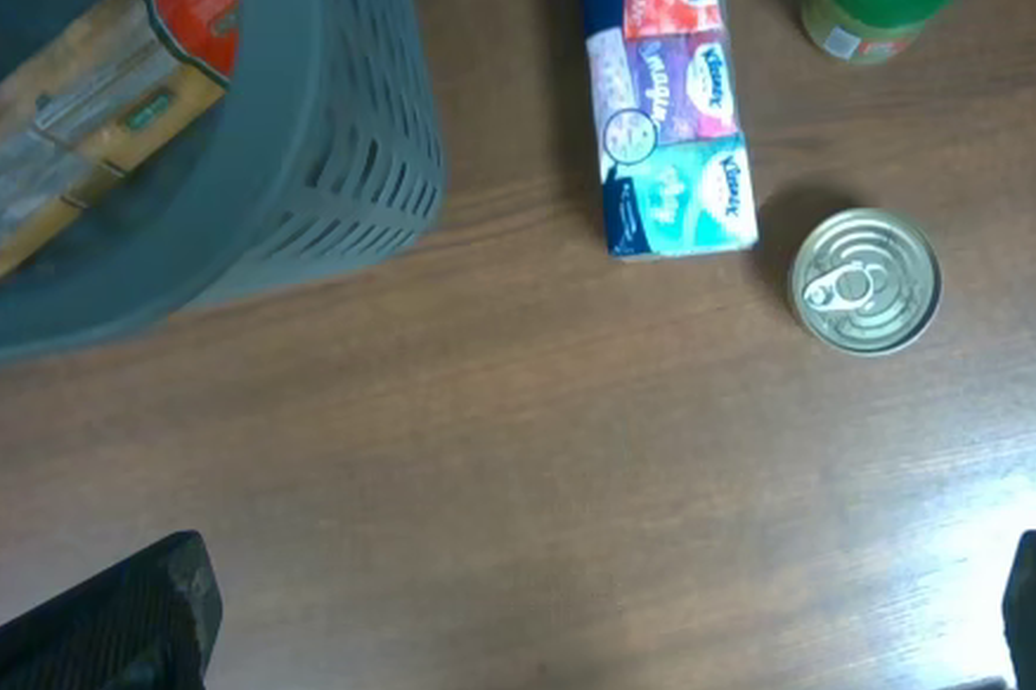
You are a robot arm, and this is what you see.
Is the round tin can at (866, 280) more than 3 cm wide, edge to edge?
Yep
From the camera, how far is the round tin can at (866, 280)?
Close to 39.5 cm.
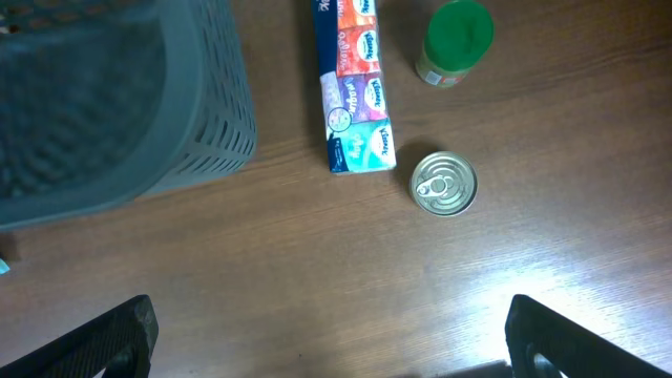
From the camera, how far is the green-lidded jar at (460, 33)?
Close to 34.6 cm.
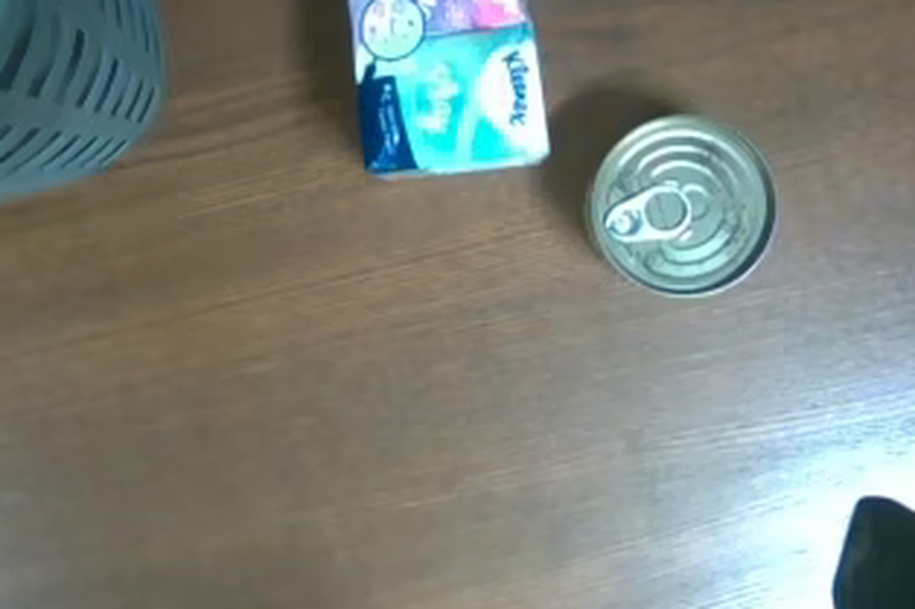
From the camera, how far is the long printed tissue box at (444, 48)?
Close to 37.8 cm.
